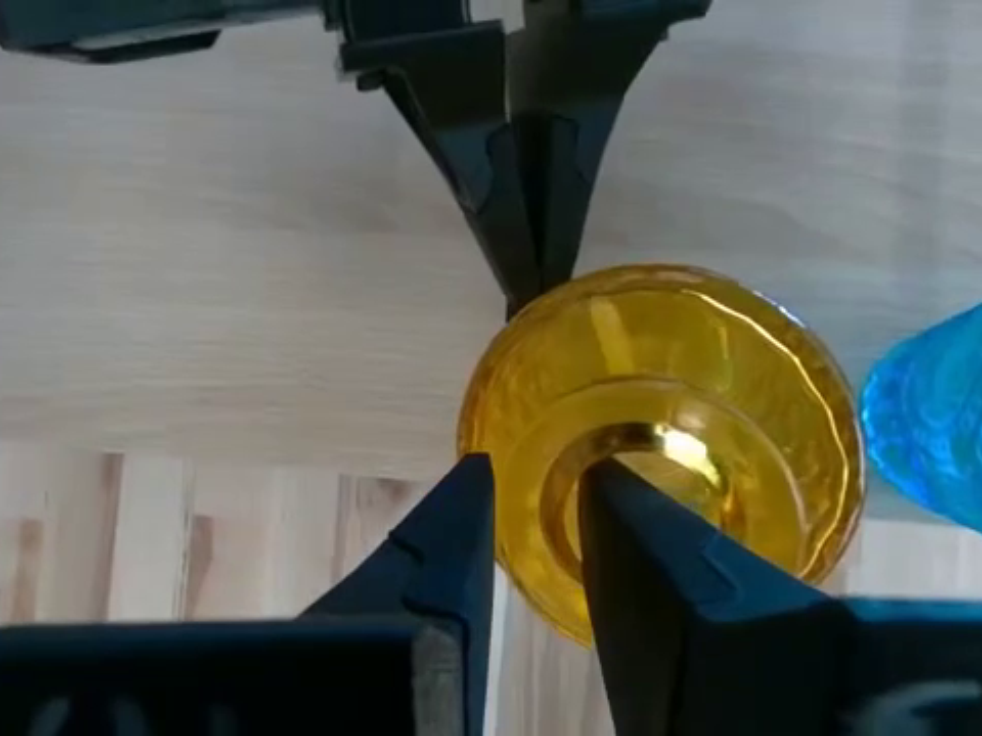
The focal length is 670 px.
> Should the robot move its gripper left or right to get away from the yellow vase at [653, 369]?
left
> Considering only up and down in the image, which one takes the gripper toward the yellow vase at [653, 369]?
up
